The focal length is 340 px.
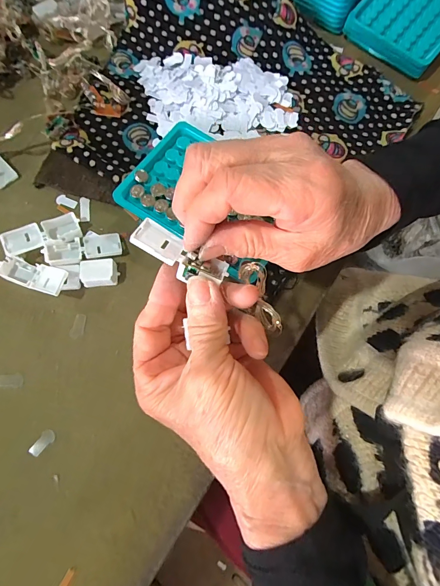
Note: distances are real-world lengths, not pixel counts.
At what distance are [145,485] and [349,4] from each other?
18.46 inches

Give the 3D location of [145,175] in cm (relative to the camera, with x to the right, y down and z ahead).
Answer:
(-6.0, -9.4, 26.9)

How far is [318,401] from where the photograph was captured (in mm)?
296

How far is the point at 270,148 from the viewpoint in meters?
0.161

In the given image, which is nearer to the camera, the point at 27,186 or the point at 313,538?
the point at 313,538

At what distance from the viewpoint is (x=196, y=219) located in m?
0.166

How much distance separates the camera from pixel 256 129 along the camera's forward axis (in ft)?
1.014

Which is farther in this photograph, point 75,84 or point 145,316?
point 75,84

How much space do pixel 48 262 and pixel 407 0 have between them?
44.4cm

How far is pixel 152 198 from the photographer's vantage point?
10.42 inches

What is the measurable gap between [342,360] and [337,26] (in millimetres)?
349

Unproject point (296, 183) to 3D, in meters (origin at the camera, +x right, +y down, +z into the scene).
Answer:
(0.034, -0.049, 0.151)

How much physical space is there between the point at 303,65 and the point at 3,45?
0.926 feet

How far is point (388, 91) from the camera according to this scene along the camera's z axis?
1.095ft

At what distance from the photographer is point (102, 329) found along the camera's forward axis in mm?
252

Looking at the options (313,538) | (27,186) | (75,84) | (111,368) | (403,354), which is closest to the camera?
(313,538)

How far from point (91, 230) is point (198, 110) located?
0.473 ft

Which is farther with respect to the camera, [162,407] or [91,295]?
[91,295]

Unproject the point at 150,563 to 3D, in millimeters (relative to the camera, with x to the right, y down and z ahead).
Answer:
(-43, 166, 207)

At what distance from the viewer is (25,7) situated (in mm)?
338

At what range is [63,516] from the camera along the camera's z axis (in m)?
0.210

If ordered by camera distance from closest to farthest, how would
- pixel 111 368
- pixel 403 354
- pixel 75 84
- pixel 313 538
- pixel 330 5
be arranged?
pixel 313 538 → pixel 403 354 → pixel 111 368 → pixel 75 84 → pixel 330 5
